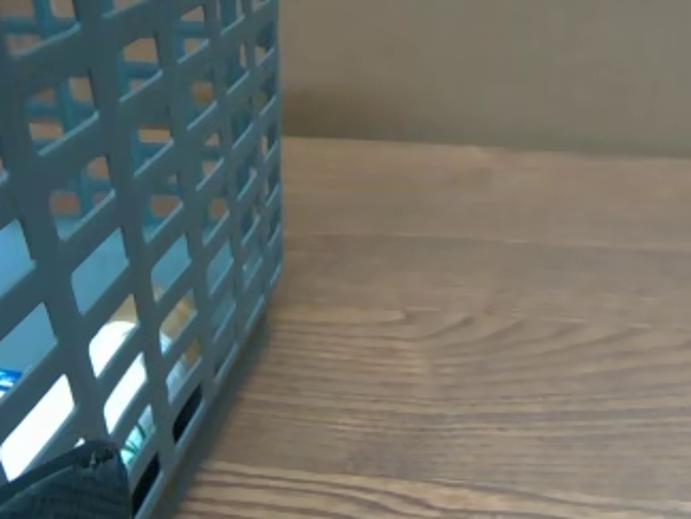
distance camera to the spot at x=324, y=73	636 millimetres.
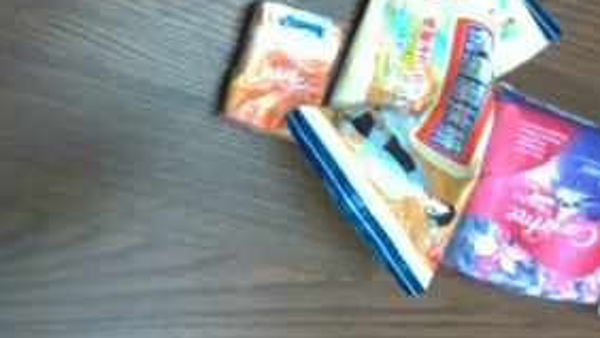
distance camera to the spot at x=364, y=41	429 millimetres.
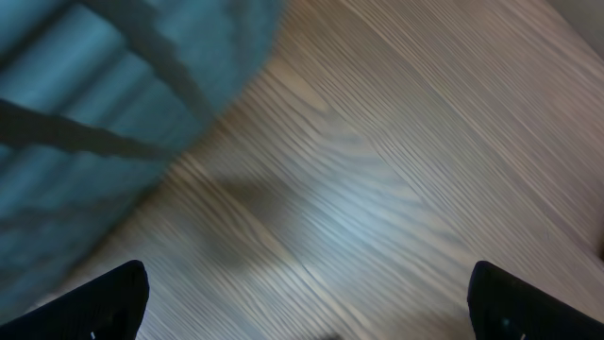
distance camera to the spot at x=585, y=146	327 millimetres.
